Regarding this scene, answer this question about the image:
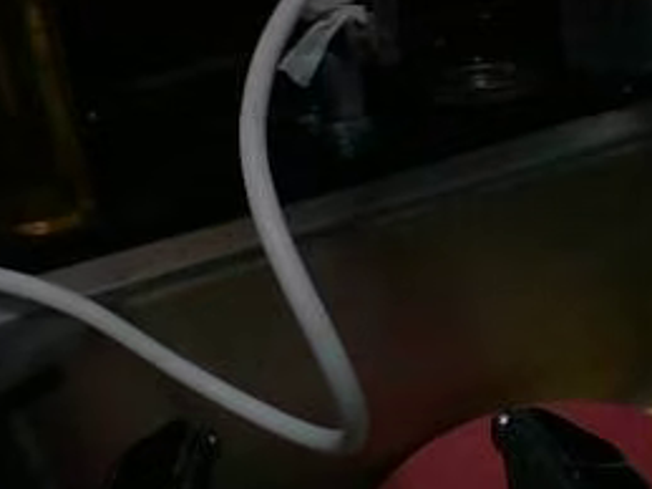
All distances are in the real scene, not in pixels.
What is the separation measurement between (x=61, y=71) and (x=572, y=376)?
366 mm

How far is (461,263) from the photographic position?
607 millimetres

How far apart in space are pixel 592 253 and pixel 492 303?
0.247ft

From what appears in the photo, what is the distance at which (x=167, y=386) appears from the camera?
1.673ft

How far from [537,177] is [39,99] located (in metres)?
0.291

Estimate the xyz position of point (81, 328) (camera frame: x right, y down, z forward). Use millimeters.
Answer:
(-121, 41, 495)

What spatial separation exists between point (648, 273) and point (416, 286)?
16.7 cm

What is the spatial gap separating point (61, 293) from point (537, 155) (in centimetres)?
30.2

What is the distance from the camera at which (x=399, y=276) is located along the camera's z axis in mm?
590

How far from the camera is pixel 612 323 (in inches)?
26.14

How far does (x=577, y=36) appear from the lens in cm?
71.8

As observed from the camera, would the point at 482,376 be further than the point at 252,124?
Yes

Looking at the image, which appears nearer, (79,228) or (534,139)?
(79,228)

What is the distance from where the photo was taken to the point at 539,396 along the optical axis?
0.654 m

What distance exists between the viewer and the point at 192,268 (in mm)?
536

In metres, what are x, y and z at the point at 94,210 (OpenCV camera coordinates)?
(-0.125, -0.018, 0.544)

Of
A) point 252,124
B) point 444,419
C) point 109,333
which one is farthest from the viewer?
point 444,419

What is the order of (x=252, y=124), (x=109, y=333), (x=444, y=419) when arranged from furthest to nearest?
(x=444, y=419), (x=109, y=333), (x=252, y=124)

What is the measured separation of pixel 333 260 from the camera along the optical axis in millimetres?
570

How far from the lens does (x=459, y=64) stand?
0.688 m

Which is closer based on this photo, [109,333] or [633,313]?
[109,333]

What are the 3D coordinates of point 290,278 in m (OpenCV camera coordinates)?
(-0.014, 0.013, 0.380)

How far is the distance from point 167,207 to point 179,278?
48 millimetres
